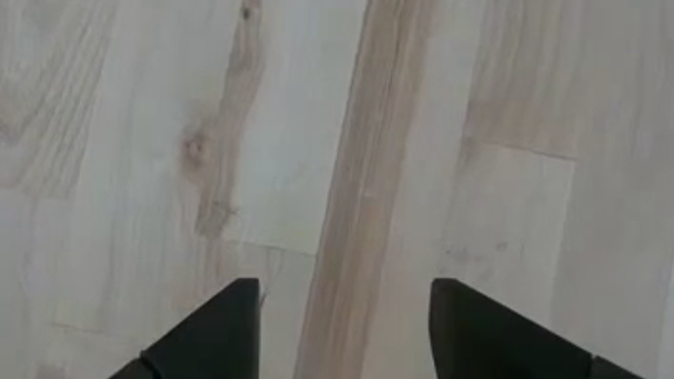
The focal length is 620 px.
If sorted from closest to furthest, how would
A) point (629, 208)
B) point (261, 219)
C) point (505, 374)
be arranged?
point (505, 374) < point (261, 219) < point (629, 208)

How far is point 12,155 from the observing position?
0.221 meters

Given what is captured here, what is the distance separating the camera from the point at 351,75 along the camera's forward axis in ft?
0.785

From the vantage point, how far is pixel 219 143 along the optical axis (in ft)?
0.758

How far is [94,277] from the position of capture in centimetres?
22.2

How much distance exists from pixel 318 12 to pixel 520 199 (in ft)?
0.350

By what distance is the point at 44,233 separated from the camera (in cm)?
22.0

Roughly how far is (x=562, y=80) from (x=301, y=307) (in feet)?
0.446

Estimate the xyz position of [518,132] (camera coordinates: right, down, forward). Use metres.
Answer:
(0.071, -0.022, 0.247)

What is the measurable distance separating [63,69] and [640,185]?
229 mm

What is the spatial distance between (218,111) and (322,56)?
1.79 inches

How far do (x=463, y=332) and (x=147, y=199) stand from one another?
0.164m

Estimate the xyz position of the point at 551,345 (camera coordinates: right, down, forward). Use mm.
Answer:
(27, 20, 79)

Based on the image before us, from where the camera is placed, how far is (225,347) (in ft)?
0.249

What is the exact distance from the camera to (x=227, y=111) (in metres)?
0.232

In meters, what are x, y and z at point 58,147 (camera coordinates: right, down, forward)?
(-0.104, -0.016, 0.223)

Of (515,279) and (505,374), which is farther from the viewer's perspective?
(515,279)

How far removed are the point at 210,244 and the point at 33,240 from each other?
6.5 cm

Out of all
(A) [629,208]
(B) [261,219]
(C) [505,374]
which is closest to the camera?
(C) [505,374]

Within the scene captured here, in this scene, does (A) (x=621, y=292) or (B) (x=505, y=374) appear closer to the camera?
(B) (x=505, y=374)

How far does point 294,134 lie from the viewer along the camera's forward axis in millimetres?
235

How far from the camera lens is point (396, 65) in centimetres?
24.2

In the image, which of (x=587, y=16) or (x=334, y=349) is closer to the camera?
(x=334, y=349)
